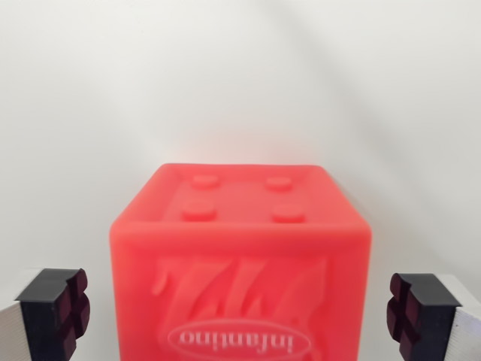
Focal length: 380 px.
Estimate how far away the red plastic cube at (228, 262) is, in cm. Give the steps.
True span ≈ 5.3 cm
Edges: (113, 262), (367, 262)
Span in the image = 367 − 113 = 254 px
Depth = focal length × true span / span in the image = 380 × 5.3 / 254 = 7.9 cm
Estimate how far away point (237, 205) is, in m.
0.092
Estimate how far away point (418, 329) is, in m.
0.090
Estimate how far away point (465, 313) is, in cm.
8.5
